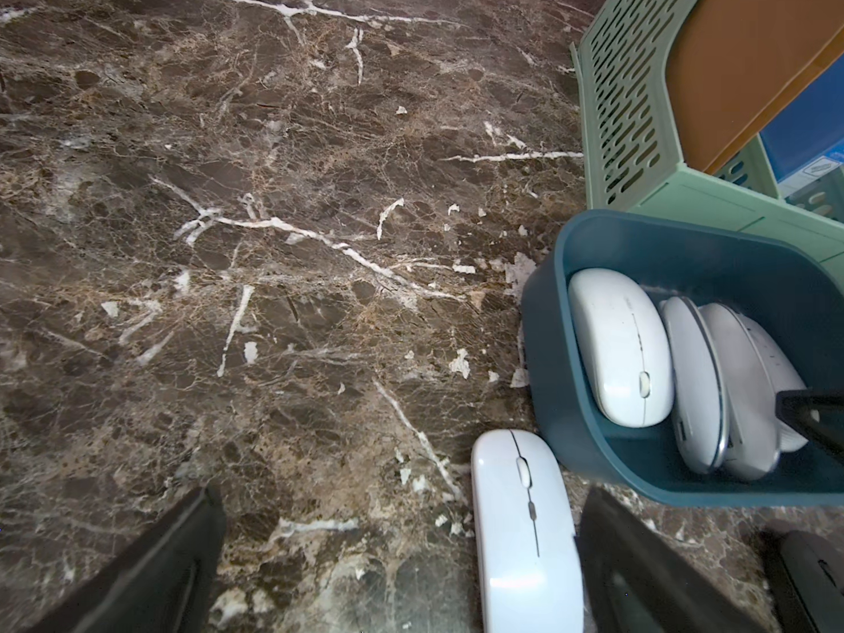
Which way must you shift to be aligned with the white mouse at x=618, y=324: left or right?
From the hand's current position, the white mouse at x=618, y=324 is to the right.
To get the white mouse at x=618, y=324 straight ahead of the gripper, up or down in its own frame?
In gripper coordinates, pointing straight at the white mouse at x=618, y=324 requires the gripper to move down.
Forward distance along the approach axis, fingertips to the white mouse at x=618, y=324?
For the fingertips to be even with the white mouse at x=618, y=324, the arm must advance 16.2 centimetres.
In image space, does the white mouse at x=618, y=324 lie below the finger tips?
No.
